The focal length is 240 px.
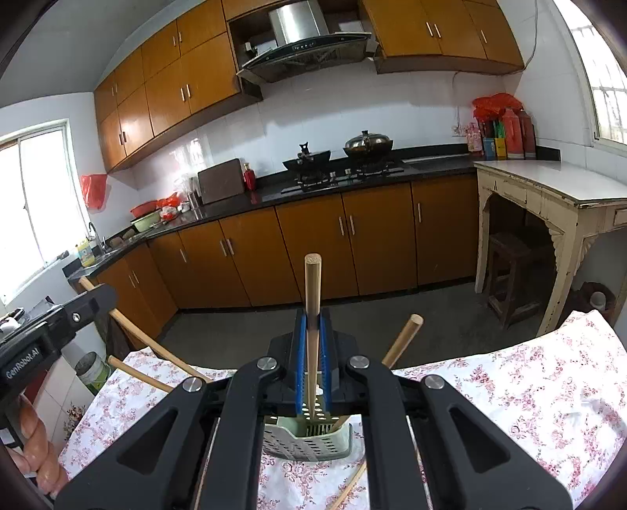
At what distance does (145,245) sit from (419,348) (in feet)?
6.53

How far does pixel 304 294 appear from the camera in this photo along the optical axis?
156.7 cm

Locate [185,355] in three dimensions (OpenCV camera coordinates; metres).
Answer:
(-0.859, 0.677, 1.364)

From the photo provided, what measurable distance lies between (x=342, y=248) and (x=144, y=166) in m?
2.15

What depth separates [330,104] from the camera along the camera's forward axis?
1.50m

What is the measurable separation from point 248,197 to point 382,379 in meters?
1.66

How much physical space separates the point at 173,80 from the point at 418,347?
2323 mm

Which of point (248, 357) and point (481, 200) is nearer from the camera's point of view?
point (481, 200)

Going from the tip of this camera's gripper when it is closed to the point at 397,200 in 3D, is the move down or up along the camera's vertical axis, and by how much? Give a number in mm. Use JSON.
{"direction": "up", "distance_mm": 325}

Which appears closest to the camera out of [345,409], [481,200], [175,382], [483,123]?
[345,409]

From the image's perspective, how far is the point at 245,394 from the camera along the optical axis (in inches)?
2.47

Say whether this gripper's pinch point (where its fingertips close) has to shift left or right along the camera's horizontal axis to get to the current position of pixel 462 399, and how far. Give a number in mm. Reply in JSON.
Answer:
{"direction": "right", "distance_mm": 45}

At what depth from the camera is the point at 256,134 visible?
1676 millimetres

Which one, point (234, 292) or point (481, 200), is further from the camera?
point (234, 292)

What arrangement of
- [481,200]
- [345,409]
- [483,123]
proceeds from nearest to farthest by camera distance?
[345,409] < [481,200] < [483,123]

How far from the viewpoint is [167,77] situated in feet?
3.86

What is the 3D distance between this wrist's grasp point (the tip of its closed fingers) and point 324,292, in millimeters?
1421

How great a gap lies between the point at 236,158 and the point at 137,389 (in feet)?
5.84

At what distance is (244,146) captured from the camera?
5.662 feet

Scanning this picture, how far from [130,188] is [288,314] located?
209.1 cm

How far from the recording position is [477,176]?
1056 mm

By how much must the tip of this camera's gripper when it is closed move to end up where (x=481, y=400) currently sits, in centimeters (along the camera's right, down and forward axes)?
(24.9, 18.0, 11.4)

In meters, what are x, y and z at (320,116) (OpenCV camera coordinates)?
(0.053, -1.003, 1.556)

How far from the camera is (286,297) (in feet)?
5.25

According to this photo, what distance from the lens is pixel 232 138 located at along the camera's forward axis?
1.71m

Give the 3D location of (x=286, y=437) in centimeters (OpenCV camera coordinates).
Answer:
(-2.7, 18.5, 19.3)
